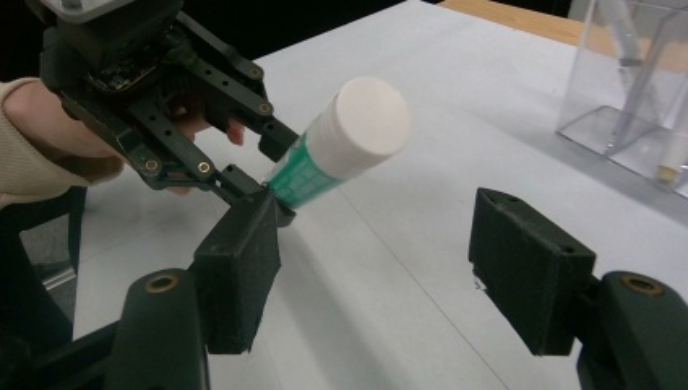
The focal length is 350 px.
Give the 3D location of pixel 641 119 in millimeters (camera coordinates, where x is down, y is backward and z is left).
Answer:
(-45, -212, -181)

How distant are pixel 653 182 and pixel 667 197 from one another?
13 mm

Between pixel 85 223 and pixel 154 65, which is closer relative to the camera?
pixel 154 65

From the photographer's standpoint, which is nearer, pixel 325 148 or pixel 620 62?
pixel 325 148

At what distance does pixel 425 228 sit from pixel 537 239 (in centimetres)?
16.0

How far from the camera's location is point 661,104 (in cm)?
19.9

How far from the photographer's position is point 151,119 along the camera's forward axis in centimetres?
17.0

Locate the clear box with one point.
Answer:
(623, 90)

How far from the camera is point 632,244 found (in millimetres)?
198

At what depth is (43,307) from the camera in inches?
14.40

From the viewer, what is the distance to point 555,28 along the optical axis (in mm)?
441

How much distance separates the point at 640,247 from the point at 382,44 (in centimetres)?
35.5

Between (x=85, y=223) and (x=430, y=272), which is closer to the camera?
(x=430, y=272)

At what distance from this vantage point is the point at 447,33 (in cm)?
43.7

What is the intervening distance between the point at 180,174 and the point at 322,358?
11.7 cm

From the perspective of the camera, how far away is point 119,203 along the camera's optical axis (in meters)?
0.310

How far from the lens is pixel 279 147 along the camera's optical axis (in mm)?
187

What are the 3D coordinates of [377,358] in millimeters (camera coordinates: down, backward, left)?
(84, -180, -17)

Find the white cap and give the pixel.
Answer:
[365,121]
